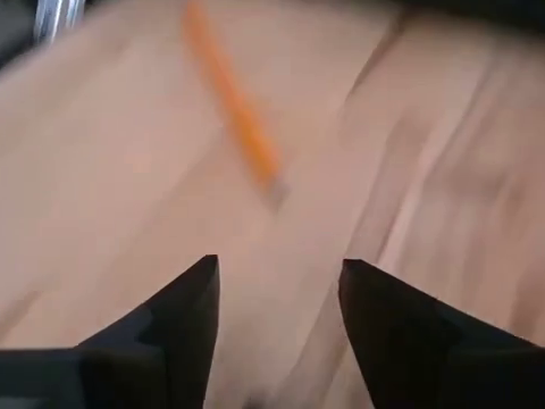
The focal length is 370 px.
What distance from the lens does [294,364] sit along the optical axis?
11.4 cm

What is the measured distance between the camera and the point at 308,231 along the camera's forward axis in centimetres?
14.3

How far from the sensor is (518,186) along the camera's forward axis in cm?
15.6

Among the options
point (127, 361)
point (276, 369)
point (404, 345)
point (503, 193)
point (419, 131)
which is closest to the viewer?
point (127, 361)

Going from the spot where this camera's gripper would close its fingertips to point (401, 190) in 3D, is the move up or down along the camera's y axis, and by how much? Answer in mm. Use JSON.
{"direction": "up", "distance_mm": 25}

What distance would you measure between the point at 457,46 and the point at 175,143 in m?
0.170

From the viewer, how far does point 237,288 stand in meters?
0.129

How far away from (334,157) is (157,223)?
81 mm

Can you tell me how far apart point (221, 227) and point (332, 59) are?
0.411 feet

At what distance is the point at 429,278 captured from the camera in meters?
0.131

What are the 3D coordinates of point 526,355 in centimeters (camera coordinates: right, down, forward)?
(3.0, 1.8, 4.5)

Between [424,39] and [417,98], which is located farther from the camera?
[424,39]

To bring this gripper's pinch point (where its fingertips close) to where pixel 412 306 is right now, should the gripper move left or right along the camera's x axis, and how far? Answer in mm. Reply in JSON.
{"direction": "right", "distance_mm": 24}

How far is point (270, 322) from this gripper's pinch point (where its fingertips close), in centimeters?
2.3

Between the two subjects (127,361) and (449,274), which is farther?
(449,274)

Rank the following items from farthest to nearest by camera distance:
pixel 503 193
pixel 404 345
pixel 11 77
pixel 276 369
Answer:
pixel 11 77, pixel 503 193, pixel 276 369, pixel 404 345

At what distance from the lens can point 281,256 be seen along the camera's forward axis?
0.136 m

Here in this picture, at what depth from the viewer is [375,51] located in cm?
21.5

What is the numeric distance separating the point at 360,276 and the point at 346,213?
6.0 cm

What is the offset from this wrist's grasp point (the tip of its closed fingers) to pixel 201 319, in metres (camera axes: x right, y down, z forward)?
(-0.019, 0.006, -0.031)

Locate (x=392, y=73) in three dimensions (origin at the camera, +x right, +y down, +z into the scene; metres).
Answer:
(0.064, -0.071, 0.203)

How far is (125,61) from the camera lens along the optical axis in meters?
0.213

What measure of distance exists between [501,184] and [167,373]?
0.152 meters

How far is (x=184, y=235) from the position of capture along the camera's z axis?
0.464 ft

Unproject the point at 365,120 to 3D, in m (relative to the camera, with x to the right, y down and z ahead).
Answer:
(0.044, -0.040, 0.180)

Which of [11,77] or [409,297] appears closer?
[409,297]

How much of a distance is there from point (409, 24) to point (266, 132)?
12.9 cm
